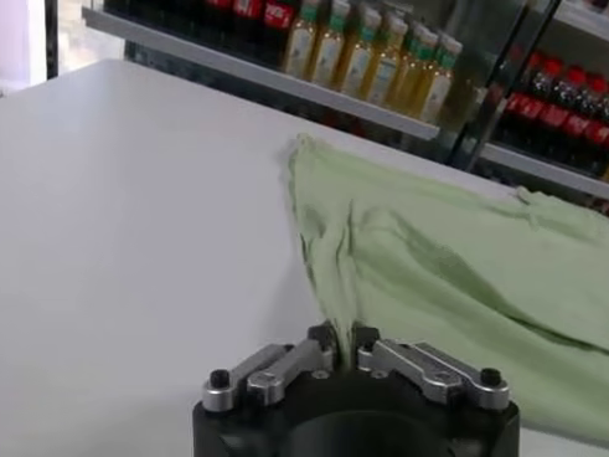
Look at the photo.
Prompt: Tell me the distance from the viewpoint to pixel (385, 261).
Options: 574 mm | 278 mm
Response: 278 mm

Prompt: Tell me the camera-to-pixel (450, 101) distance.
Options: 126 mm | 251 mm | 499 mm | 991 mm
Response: 991 mm

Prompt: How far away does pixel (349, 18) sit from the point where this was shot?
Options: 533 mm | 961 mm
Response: 961 mm

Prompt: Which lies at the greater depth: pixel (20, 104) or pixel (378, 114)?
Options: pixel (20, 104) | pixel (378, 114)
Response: pixel (378, 114)

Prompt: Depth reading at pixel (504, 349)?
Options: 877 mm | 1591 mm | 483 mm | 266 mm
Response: 266 mm

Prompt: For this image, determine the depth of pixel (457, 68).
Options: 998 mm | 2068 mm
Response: 998 mm

